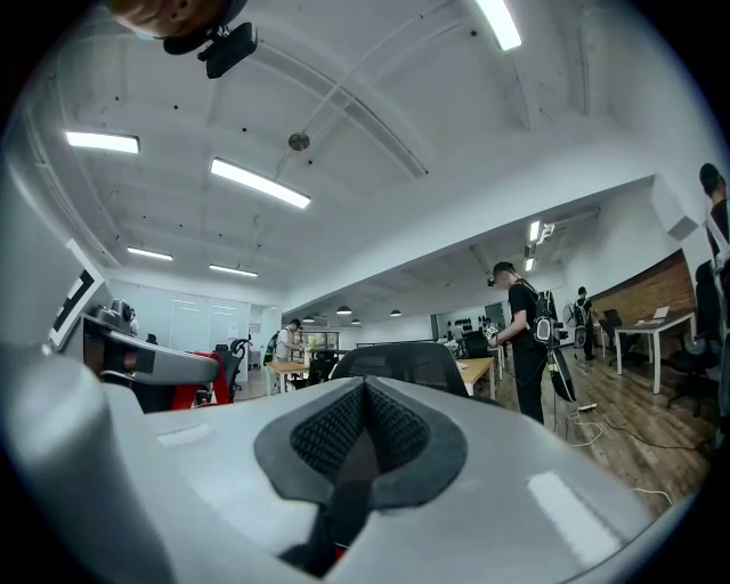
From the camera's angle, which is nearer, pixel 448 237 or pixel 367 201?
pixel 448 237

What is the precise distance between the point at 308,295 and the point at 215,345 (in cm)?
303.0

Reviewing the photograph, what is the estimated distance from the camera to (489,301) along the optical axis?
4.35m

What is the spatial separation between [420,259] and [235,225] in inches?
156.77

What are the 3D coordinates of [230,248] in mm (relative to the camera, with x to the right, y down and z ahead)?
(-3669, -1211, 3944)

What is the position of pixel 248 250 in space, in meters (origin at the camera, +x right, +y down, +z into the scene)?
(-3.253, -1.167, 4.188)

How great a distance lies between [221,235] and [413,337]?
19.324 ft

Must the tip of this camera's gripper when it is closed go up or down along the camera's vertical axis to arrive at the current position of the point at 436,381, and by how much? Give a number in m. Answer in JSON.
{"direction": "down", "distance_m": 0.145}

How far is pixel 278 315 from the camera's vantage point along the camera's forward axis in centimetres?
520.4

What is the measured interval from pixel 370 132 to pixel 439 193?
3.824 feet

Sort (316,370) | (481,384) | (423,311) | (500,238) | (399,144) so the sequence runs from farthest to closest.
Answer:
1. (423,311)
2. (500,238)
3. (481,384)
4. (316,370)
5. (399,144)

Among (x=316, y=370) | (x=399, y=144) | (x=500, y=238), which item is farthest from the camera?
(x=500, y=238)

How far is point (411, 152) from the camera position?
1837mm

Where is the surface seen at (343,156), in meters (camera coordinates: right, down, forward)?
(-0.305, -1.932, 2.079)

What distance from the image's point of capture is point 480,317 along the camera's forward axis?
4707mm

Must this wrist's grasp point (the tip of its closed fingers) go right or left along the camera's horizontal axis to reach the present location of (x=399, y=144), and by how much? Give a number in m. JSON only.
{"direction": "right", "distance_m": 0.431}

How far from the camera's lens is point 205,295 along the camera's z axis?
383.3cm

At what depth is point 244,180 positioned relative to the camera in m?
1.45

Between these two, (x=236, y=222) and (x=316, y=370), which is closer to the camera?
(x=316, y=370)

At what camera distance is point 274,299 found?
5.24 metres

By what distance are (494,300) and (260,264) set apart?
712.3 centimetres

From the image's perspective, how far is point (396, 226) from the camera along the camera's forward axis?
2481 mm

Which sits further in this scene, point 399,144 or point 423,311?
point 423,311

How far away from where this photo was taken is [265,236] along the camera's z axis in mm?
3785

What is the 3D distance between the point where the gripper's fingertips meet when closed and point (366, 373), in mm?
365

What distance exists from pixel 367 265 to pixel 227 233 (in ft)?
11.86

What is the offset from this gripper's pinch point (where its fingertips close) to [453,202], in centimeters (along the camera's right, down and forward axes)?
(109.8, -117.0, 175.9)
